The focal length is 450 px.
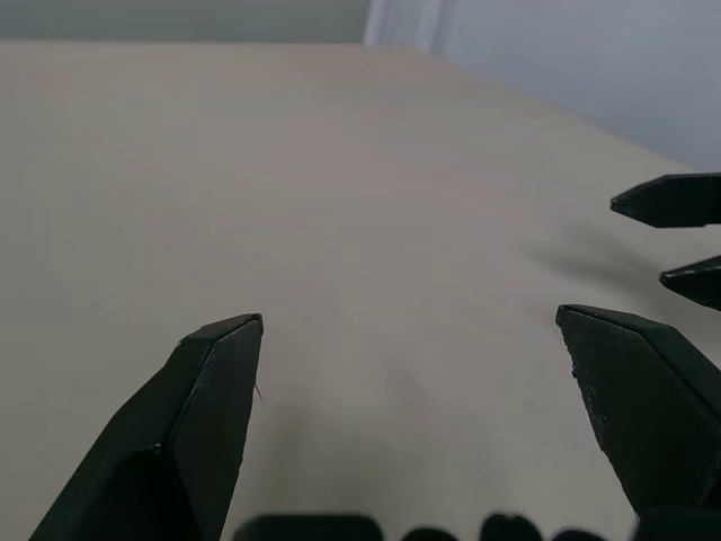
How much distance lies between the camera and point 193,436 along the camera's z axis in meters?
0.064

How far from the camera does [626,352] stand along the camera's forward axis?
78 mm

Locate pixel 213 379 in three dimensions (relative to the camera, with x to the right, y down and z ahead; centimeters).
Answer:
(-2.4, 1.7, 7.2)

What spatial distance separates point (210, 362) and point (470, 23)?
1028 mm

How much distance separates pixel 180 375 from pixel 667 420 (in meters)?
0.074

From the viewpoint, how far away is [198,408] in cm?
6.6

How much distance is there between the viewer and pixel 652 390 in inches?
2.77

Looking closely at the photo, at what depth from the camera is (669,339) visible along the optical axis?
0.237ft

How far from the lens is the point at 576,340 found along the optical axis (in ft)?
0.314

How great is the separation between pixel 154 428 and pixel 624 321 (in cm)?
7.9

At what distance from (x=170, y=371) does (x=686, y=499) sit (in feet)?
0.258

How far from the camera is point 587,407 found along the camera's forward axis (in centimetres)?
9.2

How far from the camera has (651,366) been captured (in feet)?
0.233

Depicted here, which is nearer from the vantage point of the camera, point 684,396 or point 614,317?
point 684,396

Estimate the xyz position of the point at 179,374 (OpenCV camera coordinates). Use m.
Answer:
(-0.028, 0.016, 0.069)

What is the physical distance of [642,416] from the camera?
0.238ft

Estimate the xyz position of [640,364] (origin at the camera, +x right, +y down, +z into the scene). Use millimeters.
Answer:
(47, 15, 74)

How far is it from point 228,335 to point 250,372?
0.052 feet

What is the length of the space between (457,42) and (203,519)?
3.442ft
